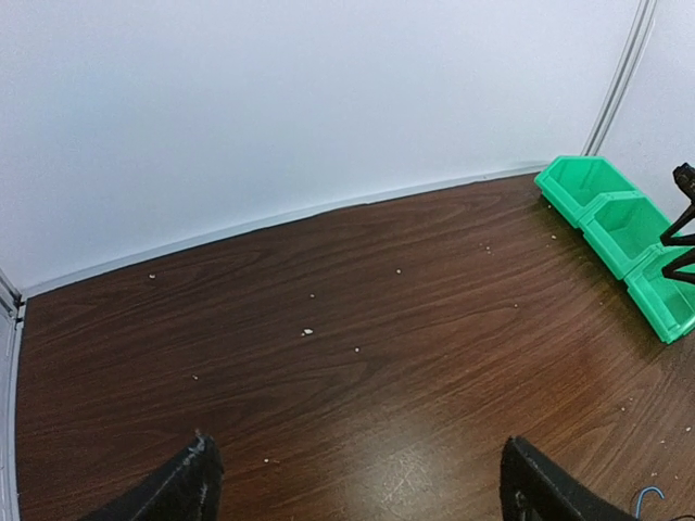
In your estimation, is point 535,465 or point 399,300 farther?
point 399,300

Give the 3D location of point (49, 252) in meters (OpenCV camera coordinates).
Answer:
(-0.412, -0.026, 0.372)

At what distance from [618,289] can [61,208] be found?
78.0 centimetres

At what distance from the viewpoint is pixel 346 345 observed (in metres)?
0.373

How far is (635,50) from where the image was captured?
1.733 ft

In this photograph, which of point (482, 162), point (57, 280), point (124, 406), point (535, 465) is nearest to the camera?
point (535, 465)

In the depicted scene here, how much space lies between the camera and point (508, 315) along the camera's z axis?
41.6 cm

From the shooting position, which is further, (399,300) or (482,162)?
(482,162)

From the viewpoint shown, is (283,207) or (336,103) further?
(283,207)

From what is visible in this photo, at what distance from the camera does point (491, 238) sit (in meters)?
0.507

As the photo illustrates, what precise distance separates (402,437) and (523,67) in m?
0.575

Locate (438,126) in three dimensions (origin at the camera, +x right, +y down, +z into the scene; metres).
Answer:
(0.125, -0.222, 0.521)

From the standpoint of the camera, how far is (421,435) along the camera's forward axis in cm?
31.3

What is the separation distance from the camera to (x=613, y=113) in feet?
2.112

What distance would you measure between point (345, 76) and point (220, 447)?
1.407ft

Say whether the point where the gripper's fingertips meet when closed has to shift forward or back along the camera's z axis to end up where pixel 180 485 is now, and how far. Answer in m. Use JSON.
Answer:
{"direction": "back", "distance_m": 0.024}

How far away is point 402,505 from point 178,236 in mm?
425

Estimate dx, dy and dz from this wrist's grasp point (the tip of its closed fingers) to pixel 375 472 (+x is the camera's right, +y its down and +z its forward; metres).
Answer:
(0.015, 0.123, 0.195)

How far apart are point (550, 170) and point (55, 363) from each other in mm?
783

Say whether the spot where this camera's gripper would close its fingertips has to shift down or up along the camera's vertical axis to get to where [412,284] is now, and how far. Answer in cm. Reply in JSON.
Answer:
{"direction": "up", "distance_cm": 3.7}

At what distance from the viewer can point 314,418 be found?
12.50 inches

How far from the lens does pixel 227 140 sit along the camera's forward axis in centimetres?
40.2

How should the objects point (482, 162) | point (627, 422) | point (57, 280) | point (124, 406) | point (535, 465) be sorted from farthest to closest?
point (482, 162) → point (57, 280) → point (627, 422) → point (124, 406) → point (535, 465)

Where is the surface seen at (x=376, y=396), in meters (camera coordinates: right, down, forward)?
(0.019, 0.120, 0.338)

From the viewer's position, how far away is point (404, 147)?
525 mm

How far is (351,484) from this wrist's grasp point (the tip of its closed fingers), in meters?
0.227

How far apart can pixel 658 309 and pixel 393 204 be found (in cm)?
42.4
